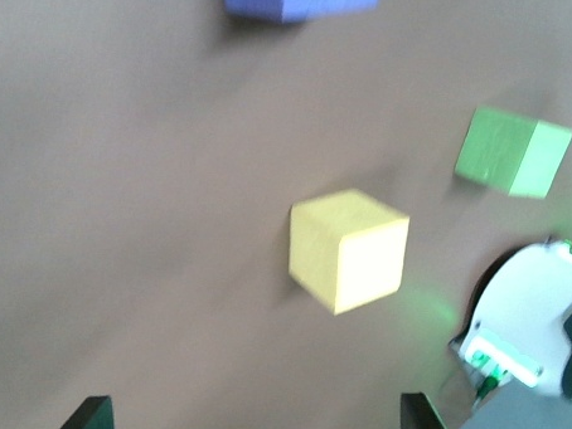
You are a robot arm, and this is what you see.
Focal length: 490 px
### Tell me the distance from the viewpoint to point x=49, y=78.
Approximately 24.4 centimeters.

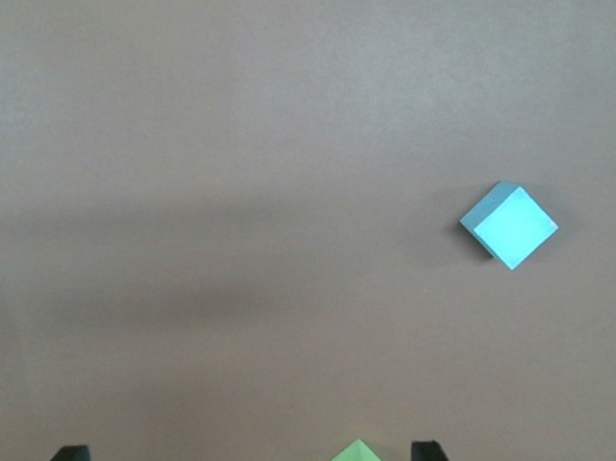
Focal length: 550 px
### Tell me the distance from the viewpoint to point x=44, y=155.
Approximately 59.1 centimeters.

